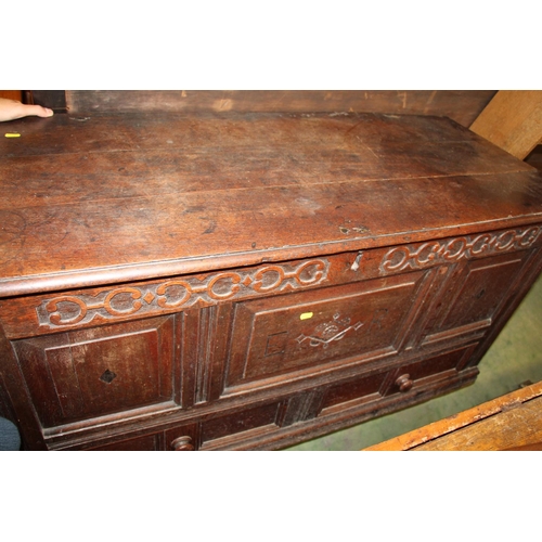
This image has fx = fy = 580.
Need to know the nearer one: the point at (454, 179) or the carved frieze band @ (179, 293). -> The carved frieze band @ (179, 293)
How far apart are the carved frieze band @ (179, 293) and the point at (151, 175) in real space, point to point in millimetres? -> 240 millimeters
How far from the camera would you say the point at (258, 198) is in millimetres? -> 1078 millimeters
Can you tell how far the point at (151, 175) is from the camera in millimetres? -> 1085 millimeters
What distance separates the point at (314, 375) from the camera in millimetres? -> 1315 millimeters
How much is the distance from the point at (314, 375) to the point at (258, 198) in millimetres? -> 457 millimeters
